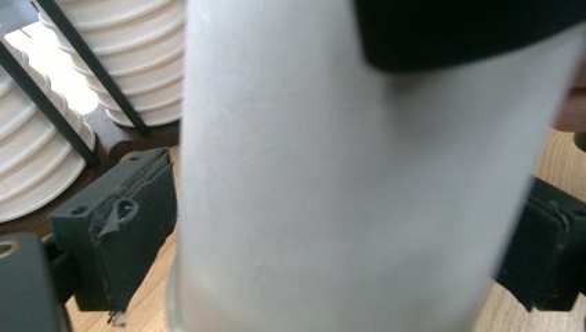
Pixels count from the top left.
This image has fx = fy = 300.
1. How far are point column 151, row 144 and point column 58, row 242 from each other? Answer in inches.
The direct distance between point column 151, row 144 and point column 58, row 242 works out to 6.2 in.
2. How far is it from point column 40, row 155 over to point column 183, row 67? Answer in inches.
In the real scene, point column 40, row 155 and point column 183, row 67 are separated by 3.7 in, point to point.
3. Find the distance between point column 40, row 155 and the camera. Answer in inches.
The distance from the camera to point column 40, row 155 is 6.4 in.
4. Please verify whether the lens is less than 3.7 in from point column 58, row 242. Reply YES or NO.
YES
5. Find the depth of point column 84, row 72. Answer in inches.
Point column 84, row 72 is at a depth of 7.1 in.
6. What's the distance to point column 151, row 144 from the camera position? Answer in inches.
Point column 151, row 144 sits 8.2 in from the camera.
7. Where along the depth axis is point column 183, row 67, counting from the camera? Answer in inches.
From the viewpoint of this photo, point column 183, row 67 is 7.7 in away.
